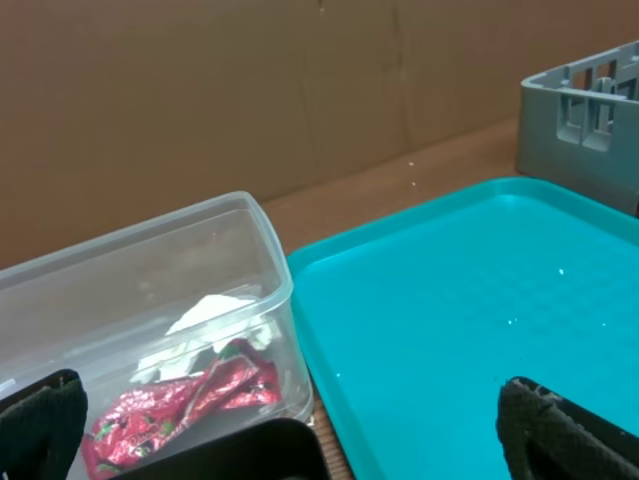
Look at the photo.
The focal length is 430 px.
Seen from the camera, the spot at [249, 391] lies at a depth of 30.2 cm.
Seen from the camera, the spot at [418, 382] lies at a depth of 30.0 cm.
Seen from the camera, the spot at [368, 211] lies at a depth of 53.4 cm.
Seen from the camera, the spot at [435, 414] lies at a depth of 27.7 cm.
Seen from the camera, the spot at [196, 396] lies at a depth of 29.2 cm.
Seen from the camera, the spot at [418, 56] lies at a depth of 60.4 cm.
